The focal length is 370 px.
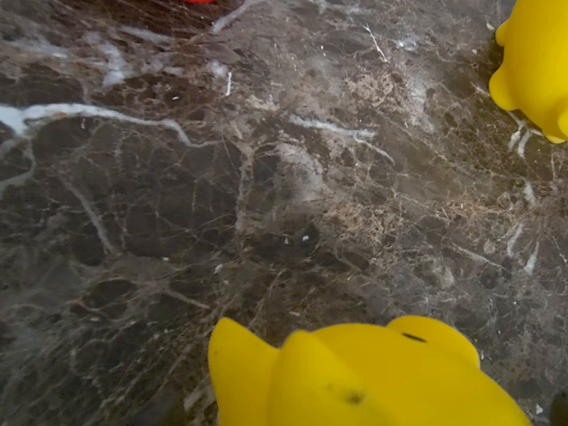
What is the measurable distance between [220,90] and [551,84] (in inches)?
6.94

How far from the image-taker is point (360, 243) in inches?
7.13

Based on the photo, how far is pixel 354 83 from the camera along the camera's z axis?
0.205m

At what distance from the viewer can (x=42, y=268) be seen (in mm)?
156

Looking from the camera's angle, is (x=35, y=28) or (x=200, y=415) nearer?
(x=200, y=415)

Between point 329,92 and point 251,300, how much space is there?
0.110 m

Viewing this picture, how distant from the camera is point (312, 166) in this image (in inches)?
7.35

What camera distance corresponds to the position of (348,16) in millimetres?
216

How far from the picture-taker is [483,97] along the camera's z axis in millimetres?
224

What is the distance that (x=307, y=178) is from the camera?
0.606 feet

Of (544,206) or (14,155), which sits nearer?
(14,155)

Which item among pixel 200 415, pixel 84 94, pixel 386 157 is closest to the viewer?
pixel 200 415

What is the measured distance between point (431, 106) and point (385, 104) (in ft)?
0.106

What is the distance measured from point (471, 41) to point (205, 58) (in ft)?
0.589

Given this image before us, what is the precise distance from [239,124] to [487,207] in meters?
0.148

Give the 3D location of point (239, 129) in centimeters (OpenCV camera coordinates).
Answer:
(-1.9, -3.8, 18.4)

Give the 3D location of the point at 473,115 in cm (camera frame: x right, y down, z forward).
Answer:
(12.4, -6.0, 21.8)

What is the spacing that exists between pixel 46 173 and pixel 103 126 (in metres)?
0.027

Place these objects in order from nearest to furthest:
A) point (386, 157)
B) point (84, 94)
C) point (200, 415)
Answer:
point (200, 415), point (84, 94), point (386, 157)

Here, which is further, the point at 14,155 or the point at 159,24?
the point at 159,24

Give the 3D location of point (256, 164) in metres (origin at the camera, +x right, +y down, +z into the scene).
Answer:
(-0.011, -0.022, 0.181)

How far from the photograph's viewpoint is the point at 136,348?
0.154m

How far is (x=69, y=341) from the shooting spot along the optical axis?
15.2 cm
